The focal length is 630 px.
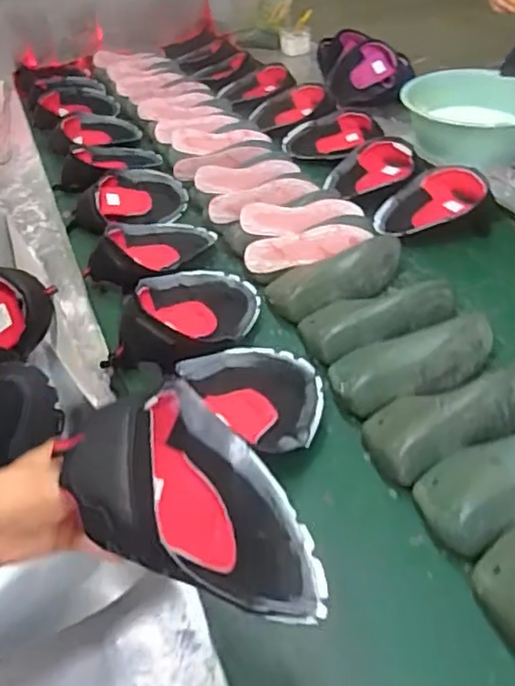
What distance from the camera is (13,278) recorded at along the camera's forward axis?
905 mm

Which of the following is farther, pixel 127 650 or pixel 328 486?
pixel 328 486

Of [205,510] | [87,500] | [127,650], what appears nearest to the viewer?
[87,500]

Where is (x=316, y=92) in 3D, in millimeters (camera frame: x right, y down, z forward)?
(167, -686, 1609)

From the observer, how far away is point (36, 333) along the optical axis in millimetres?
934

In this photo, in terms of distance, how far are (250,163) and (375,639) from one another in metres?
0.90

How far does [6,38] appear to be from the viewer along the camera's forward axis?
1.82 metres

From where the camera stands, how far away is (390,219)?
4.057 ft

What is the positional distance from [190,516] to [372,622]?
0.29 metres

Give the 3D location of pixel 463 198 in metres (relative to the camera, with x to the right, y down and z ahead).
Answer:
(0.404, -0.295, 1.233)

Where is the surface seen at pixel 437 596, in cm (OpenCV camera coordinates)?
(17.9, 23.5, 77.2)

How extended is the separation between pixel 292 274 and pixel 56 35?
1.51 m

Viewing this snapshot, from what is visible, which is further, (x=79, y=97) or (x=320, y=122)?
(x=79, y=97)

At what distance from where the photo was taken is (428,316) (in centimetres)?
97.8

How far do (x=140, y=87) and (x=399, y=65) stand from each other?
2.522ft

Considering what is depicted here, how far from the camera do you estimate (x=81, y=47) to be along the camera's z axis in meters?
2.04

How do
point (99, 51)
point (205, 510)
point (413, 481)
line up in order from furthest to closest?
point (99, 51) → point (413, 481) → point (205, 510)

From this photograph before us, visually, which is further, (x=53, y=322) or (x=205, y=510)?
(x=53, y=322)

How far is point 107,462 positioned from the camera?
0.49m

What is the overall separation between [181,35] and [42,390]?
5.743 feet

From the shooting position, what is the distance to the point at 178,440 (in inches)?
24.25

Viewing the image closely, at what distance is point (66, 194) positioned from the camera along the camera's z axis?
1385 millimetres

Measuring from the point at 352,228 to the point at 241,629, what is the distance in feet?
2.08
